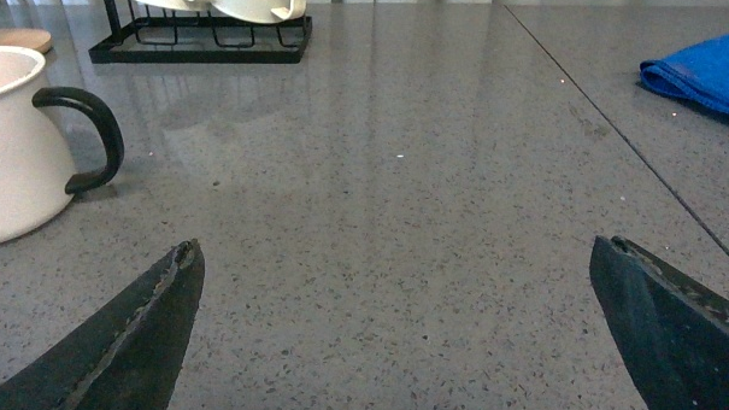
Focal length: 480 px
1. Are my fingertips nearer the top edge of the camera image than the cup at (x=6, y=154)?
No.
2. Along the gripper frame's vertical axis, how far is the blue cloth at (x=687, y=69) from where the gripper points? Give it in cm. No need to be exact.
The gripper should go 8 cm down.
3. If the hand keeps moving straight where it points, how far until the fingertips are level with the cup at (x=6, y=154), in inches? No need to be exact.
Close to 5 in.
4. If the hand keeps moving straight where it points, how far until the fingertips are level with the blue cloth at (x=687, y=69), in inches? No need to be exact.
Close to 12 in.
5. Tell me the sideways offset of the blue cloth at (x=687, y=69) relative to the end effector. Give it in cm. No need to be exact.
28 cm to the right, approximately.
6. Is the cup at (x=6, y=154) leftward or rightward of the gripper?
My answer: left.
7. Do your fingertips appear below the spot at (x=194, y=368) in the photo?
No.
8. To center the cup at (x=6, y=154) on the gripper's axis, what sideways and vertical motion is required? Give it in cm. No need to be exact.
Move the gripper 18 cm to the left and 6 cm down.
